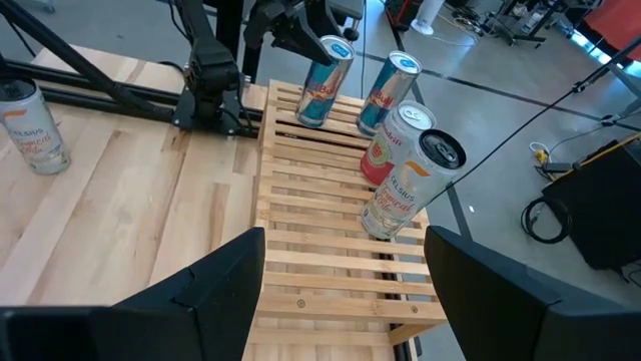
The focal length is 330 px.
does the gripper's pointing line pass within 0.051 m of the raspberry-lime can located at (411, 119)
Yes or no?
no
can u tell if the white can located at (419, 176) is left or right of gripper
Right, as far as I can tell.
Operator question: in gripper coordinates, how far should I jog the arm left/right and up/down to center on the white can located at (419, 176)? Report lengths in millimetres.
It's 95 mm to the right and 58 mm down.
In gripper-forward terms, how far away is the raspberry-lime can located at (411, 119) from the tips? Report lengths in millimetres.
It's 324 mm.
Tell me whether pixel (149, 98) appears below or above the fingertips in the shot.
In the shot, pixel (149, 98) is above the fingertips.
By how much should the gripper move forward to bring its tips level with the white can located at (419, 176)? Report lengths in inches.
Approximately 8.8 in.
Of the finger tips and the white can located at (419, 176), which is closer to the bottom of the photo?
The finger tips are nearer the bottom of the photo than the white can located at (419, 176).
